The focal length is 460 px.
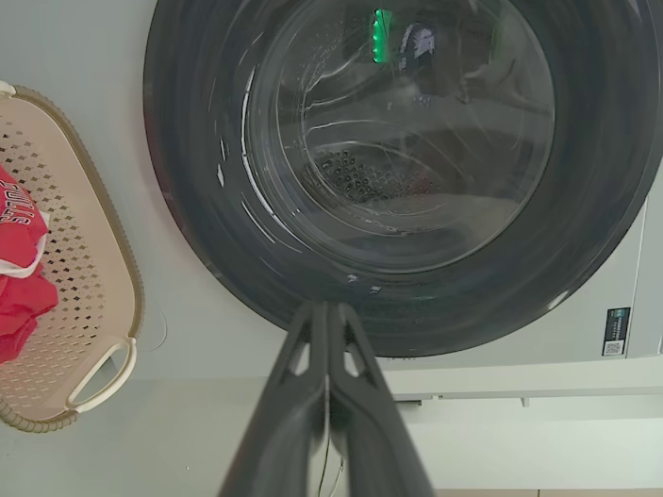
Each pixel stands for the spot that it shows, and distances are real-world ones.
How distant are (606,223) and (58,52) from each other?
1.837ft

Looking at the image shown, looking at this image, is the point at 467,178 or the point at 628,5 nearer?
the point at 628,5

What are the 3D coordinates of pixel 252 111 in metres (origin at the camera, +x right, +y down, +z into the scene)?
(-0.077, -0.135, 0.462)

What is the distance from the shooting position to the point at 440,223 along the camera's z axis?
1.633 ft

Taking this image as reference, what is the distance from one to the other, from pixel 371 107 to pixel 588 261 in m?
0.263

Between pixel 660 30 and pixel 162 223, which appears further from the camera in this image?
pixel 162 223

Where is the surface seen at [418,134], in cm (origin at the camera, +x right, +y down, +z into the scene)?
(9.0, -11.7, 47.7)

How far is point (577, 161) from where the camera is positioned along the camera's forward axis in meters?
0.426

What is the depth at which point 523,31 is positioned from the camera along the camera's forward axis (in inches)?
16.05

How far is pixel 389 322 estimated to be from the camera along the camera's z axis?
49.7 centimetres

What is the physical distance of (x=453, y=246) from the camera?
19.48 inches

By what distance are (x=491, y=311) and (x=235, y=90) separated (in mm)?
342

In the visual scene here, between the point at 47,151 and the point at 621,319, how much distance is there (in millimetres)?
648

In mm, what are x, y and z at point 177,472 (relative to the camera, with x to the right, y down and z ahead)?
(-269, 393, 790)

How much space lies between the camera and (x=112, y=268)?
531mm

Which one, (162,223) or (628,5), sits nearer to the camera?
(628,5)

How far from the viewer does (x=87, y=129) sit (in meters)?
0.491

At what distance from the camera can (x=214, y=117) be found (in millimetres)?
454

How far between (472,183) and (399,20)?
173 mm

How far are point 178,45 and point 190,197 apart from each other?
14.4 centimetres

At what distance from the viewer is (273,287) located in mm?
511
